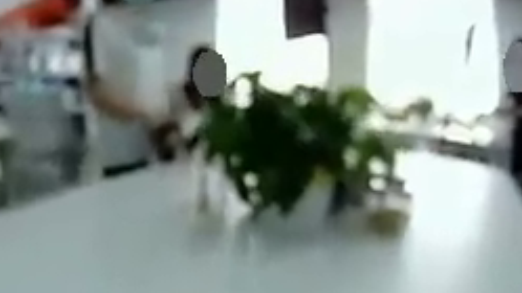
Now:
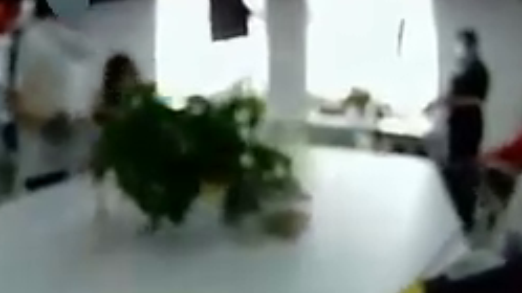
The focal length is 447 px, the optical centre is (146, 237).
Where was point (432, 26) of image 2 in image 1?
[494, 34]
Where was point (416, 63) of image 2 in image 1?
[479, 72]
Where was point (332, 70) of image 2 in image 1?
[392, 76]
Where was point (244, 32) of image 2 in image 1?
[317, 30]
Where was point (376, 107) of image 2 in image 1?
[438, 115]
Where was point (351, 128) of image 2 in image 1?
[413, 135]
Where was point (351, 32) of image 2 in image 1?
[413, 38]
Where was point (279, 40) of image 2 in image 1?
[341, 43]
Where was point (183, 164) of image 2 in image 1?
[302, 152]
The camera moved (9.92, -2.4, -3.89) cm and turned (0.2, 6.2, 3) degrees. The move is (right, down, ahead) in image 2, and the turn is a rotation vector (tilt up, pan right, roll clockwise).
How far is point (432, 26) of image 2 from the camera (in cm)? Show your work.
In image 1: (494, 34)
Lens distortion: too large to triangulate
Estimated depth ≈ 382.4 cm
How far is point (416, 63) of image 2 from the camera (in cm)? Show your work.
In image 1: (479, 72)
Lens distortion: too large to triangulate
Estimated depth ≈ 407.0 cm
